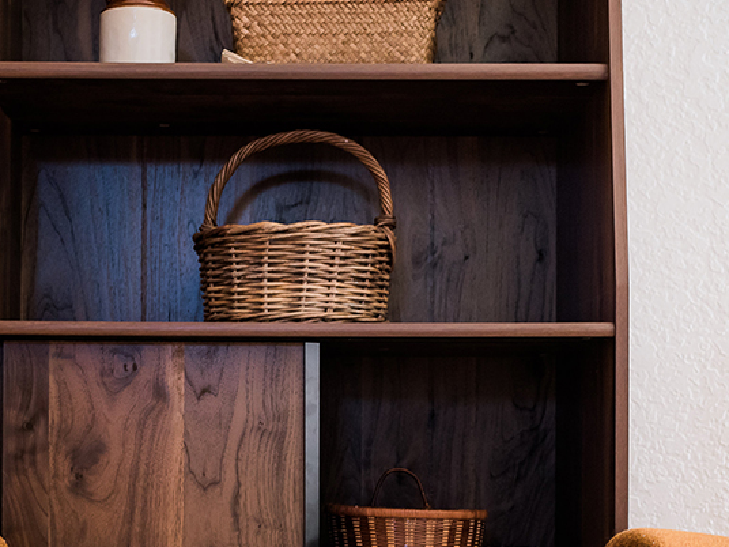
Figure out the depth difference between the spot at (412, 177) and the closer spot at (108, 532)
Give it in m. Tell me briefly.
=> 0.31 m behind.
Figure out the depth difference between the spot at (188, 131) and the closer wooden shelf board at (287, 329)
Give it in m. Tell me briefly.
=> 0.31 m behind.
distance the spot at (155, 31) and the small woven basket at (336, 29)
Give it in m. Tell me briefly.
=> approx 0.26 m
